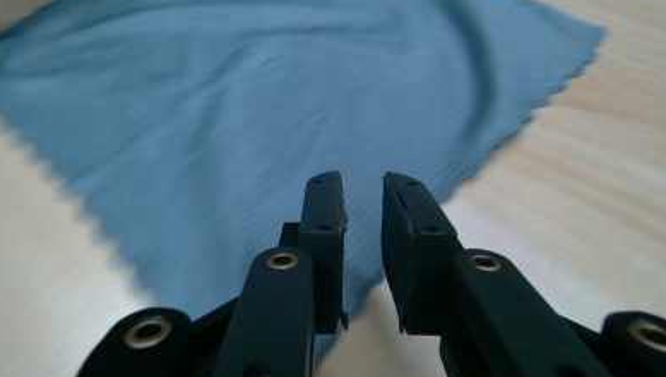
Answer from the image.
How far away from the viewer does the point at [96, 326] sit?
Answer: Around 11.9cm.
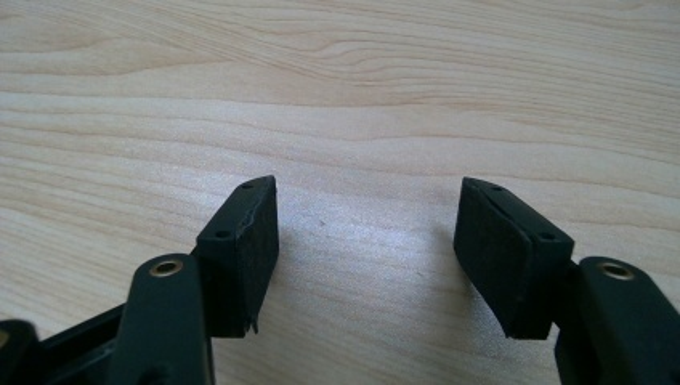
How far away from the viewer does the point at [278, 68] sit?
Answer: Around 14.5cm.
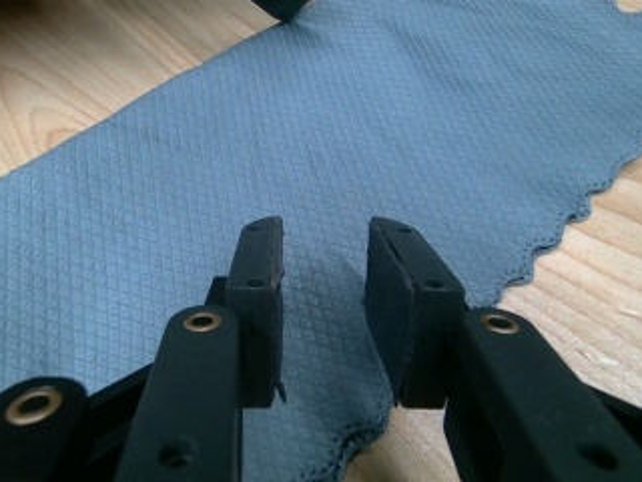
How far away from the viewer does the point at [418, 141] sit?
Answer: Around 13.8cm.
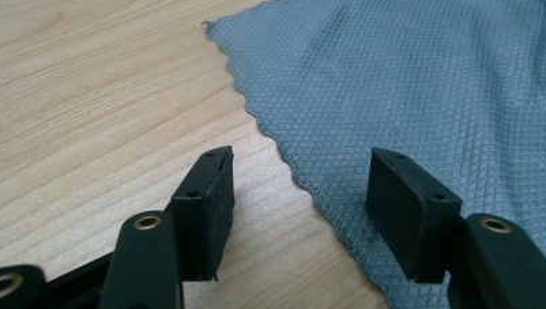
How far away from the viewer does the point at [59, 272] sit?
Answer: Around 9.6cm.
